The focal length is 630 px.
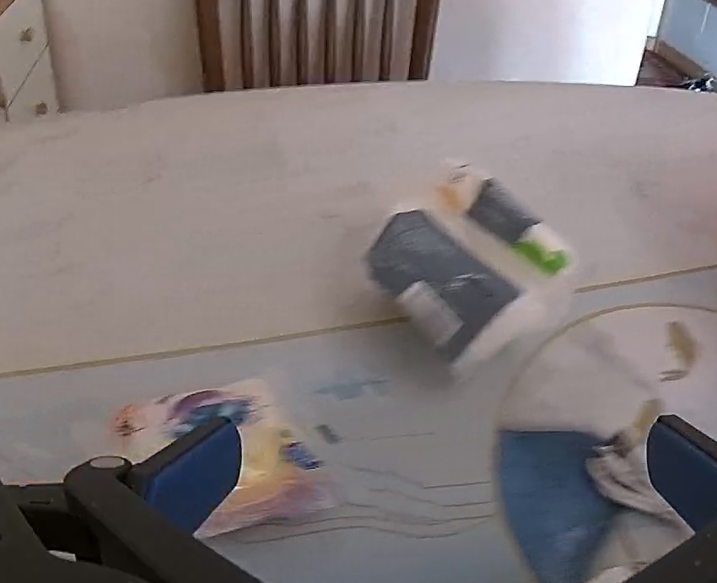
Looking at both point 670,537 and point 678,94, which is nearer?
point 670,537

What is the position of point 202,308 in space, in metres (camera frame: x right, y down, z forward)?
(-0.089, 0.010, 0.354)

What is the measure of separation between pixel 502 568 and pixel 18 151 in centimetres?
49.0

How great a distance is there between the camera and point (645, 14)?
1238mm

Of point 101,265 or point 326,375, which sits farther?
point 101,265

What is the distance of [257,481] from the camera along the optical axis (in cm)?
23.2

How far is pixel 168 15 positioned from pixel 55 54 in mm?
236

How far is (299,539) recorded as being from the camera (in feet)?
0.83

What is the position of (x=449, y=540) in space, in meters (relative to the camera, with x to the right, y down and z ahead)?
(0.036, 0.107, 0.253)

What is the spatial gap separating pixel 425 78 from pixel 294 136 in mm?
755

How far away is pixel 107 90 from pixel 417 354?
3.413ft

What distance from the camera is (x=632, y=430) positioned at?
294 millimetres

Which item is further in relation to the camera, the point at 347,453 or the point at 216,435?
the point at 347,453

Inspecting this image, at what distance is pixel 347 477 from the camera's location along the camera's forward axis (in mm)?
277

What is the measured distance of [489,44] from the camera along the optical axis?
4.051 ft

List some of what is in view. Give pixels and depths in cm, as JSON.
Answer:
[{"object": "fish-print mat", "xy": [368, 410], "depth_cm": 30.6}, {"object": "blurred tissue pack", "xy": [469, 267], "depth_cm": 30.4}, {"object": "yellow snack packet", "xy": [258, 461], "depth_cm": 23.6}, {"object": "wooden chair", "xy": [317, 5], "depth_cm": 109.9}]

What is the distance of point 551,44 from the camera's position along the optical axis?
125.7cm

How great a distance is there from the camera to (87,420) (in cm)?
29.3
